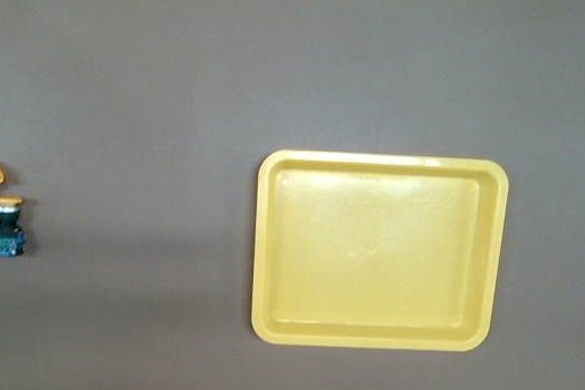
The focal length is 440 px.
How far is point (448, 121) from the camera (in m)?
0.583
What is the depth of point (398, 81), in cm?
57.5
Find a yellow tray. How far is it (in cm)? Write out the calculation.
Pixel: (379, 250)
Edge pixels: (254, 245), (499, 257)
Size in the image = √((499 - 254)² + (257 - 245)²) = 245 px
Actual size ≈ 33.3 cm
Depth = focal length × actual size / size in the image = 440 × 33.3 / 245 = 59.8 cm
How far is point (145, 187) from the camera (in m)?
0.596
